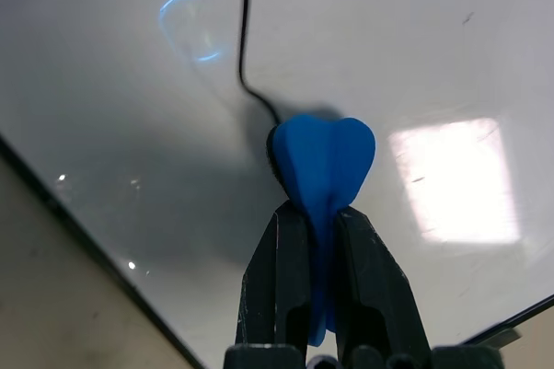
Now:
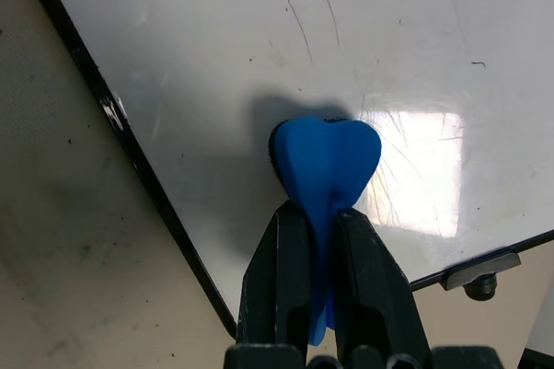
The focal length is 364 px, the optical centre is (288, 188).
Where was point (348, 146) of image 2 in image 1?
moved
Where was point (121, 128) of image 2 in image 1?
moved
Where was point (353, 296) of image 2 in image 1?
on the gripper
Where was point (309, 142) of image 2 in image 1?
moved
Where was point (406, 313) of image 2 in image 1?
on the gripper
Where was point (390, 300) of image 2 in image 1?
on the gripper
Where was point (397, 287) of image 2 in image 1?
on the gripper
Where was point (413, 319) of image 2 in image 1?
on the gripper
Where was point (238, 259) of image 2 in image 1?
out of view
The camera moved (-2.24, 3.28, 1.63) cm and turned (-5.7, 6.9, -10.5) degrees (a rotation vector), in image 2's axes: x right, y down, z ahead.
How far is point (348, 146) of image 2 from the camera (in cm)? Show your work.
In image 1: it moved, so can't triangulate
Depth by eye ≈ 11.1 cm
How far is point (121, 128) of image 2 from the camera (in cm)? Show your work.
In image 1: it moved, so can't triangulate
Depth by eye ≈ 11.7 cm
